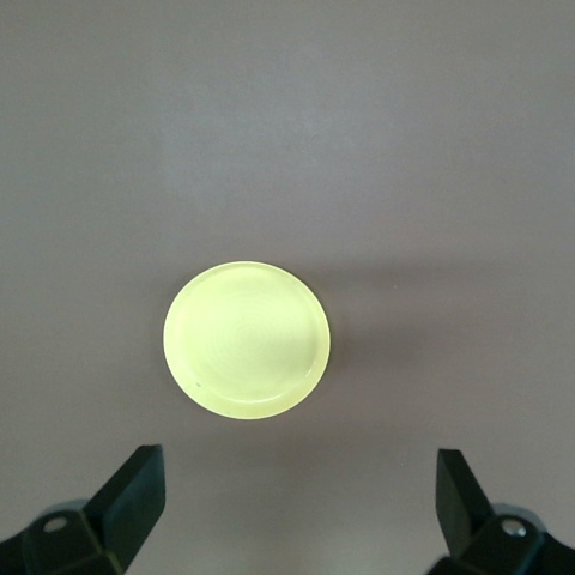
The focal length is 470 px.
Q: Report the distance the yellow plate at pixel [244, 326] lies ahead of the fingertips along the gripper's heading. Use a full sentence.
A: Depth-wise, along the approach, the yellow plate at pixel [244, 326] lies in front of the fingers by 367 millimeters.
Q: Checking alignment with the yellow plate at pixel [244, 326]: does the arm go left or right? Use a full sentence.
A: For alignment with the yellow plate at pixel [244, 326], the direction of travel is left.
